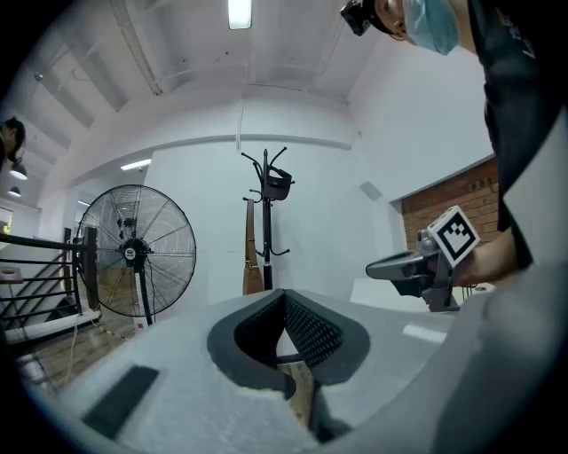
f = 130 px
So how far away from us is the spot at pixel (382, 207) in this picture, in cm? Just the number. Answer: 114.4
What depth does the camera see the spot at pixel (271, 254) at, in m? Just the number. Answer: 1.057
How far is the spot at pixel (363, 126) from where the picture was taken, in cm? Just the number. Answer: 123.7
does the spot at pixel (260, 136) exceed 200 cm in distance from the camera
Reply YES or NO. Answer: NO
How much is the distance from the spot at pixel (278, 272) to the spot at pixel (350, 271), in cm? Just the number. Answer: 64.2
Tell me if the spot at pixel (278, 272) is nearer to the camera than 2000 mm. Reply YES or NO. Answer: YES
